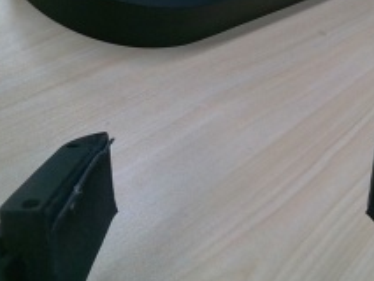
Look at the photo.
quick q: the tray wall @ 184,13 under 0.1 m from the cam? no
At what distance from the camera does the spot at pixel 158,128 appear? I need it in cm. I'd say 18.7 cm.
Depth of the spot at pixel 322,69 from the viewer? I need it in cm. Estimated at 24.6 cm.
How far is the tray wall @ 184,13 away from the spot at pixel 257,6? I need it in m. Somewhere around 0.063 m.
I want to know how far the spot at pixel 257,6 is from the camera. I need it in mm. That's 240 mm.
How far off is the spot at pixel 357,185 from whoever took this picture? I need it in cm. I'd say 20.2 cm.
